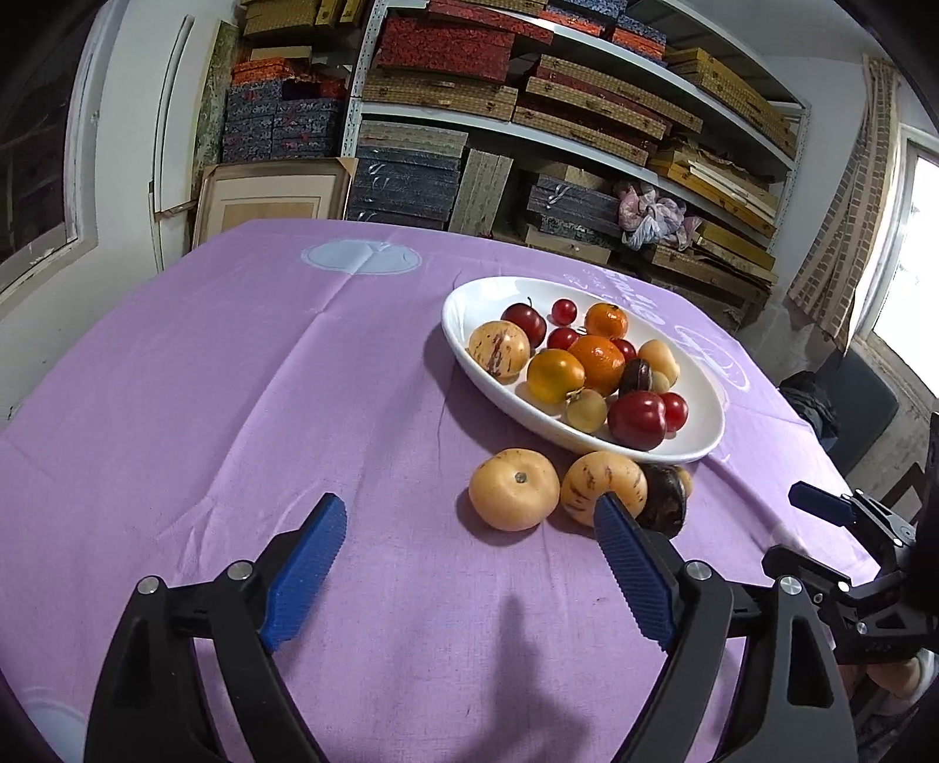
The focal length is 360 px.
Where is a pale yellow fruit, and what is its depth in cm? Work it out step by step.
Position in the image: (516, 488)
Edges: (493, 456), (538, 523)
Span in the image = sqrt((538 - 493)^2 + (523 - 456)^2) = 81 px
True span ≈ 4.0 cm
Depth = focal length * true span / span in the image = 360 * 4.0 / 81 = 17.8 cm
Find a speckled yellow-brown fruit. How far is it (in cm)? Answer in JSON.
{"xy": [598, 472], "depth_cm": 16.8}
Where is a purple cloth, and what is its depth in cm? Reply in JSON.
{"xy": [256, 380], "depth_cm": 22.2}
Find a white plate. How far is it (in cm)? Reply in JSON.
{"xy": [480, 300], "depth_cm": 33.0}
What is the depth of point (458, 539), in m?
0.171
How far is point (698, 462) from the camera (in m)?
0.256
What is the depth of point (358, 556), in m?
0.151
